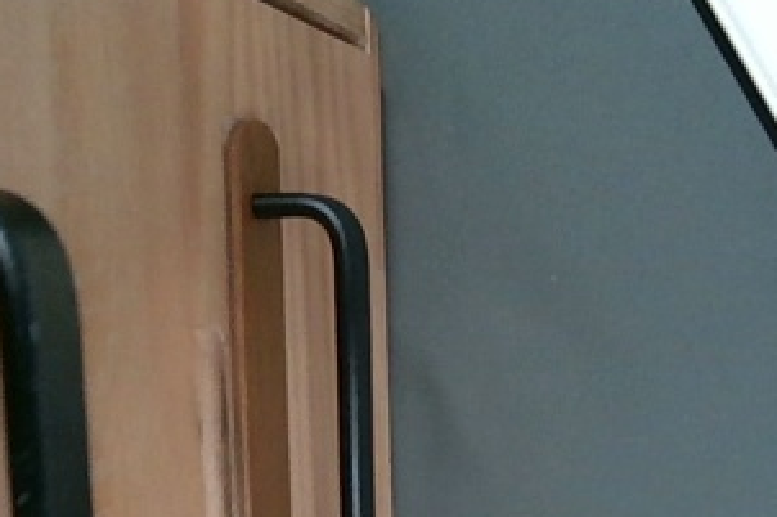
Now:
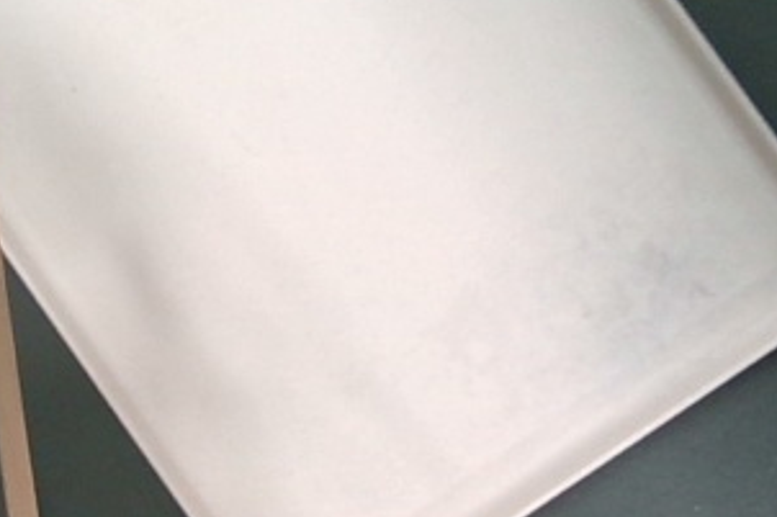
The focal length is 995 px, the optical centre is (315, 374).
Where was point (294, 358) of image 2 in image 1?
out of view
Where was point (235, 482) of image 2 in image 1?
out of view
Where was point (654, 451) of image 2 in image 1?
out of view
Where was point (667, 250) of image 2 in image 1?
out of view
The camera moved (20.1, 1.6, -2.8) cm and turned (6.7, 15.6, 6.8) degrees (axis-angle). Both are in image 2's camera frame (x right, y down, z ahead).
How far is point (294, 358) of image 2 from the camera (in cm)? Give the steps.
Same point in image 1: out of view, so can't triangulate
Depth by eye ≈ 40.9 cm
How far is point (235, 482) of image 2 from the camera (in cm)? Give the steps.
Same point in image 1: out of view, so can't triangulate
Depth by eye ≈ 41.5 cm
